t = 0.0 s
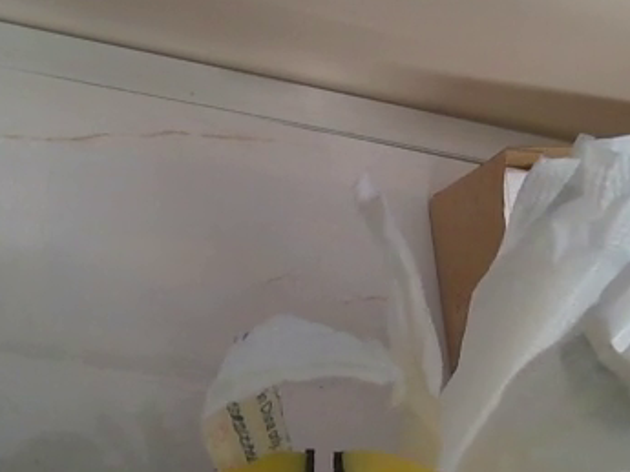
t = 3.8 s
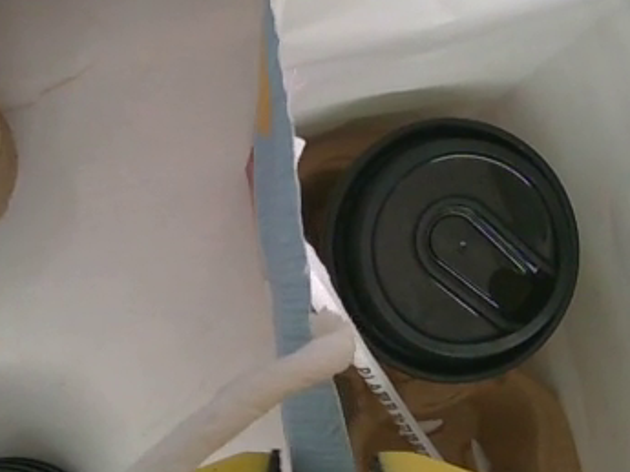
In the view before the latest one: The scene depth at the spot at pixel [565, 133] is 36 cm.
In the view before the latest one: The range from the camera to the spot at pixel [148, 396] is 25 cm.
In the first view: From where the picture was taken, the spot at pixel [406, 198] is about 31 cm away.
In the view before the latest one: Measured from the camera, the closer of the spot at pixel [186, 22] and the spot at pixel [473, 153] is the spot at pixel [186, 22].
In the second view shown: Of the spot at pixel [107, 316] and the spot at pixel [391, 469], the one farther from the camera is the spot at pixel [107, 316].
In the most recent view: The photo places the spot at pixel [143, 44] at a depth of 35 cm.
